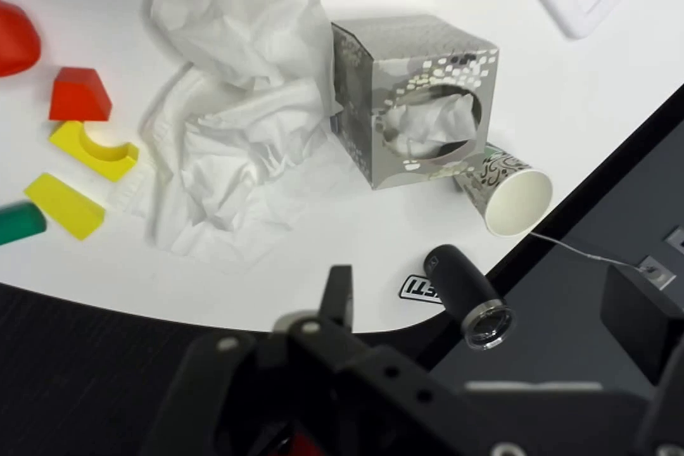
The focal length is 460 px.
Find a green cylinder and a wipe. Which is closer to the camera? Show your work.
Green cylinder: pixel (15, 222), depth ≈ 41.9 cm
Wipe: pixel (432, 124), depth ≈ 36.4 cm
Comparison: 36.4 < 41.9
Closer: wipe
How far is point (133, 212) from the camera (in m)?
0.473
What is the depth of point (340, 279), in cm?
14.3
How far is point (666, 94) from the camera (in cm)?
68.2
